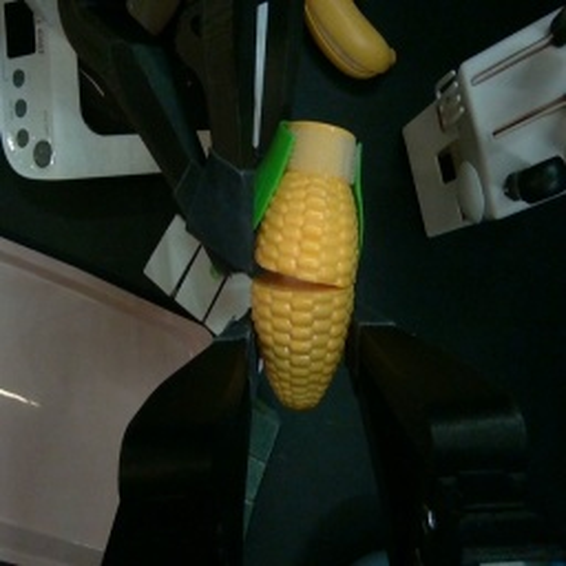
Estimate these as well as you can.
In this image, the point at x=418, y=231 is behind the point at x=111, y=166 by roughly 0.048 m.
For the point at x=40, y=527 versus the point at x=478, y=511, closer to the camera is the point at x=478, y=511.
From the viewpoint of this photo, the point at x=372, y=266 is 0.252 m away.
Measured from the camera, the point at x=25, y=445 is 0.224 m away.
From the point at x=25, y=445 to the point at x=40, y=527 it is 0.041 m.
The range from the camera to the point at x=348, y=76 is 0.249 m.
